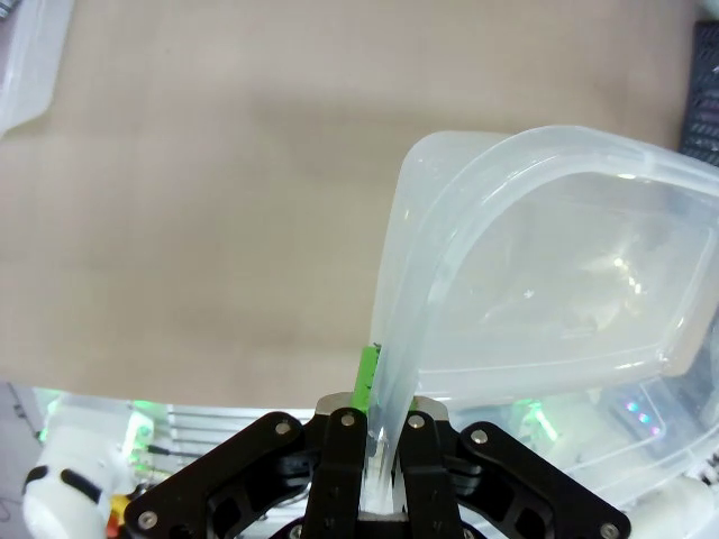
**Check which of the point at (x=258, y=448) and the point at (x=171, y=215) is farther from the camera.**
the point at (x=171, y=215)

**Which of the point at (x=63, y=496) and the point at (x=218, y=67) is at the greater distance from the camera?**
the point at (x=63, y=496)

**How far does the point at (x=209, y=119) lie from the point of view of this shot? [inches]**
11.4 inches

**The point at (x=275, y=21) — depth? [inches]**
10.7 inches

**Find the distance between the point at (x=164, y=109) and the camera. [inches]**
11.0 inches

